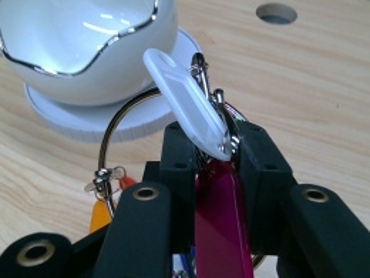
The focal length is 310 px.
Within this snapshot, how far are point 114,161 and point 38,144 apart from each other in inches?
2.65

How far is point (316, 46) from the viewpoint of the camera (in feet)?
1.084

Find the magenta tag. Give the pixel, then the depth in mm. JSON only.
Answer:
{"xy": [225, 235], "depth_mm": 82}

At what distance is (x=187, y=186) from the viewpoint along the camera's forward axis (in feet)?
0.256

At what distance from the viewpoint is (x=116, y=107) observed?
260 millimetres

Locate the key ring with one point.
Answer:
(121, 114)

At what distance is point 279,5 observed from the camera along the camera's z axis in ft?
1.267

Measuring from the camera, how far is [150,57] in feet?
0.403

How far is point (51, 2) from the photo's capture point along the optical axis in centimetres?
26.5

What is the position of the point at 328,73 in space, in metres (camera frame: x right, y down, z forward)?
(0.142, -0.065, 0.303)

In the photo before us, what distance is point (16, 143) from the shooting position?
25.6 centimetres

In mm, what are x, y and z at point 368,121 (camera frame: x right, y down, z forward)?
(159, -15, 264)

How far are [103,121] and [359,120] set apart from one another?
0.217 metres

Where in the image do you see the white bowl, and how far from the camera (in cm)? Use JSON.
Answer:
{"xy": [78, 32], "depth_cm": 27.5}

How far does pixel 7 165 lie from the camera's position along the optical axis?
0.797 ft

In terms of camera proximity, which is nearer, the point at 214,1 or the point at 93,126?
the point at 93,126

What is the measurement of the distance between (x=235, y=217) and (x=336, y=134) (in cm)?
20.6

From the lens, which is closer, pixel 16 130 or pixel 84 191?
pixel 84 191

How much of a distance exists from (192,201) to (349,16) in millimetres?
383

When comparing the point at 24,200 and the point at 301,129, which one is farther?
the point at 301,129
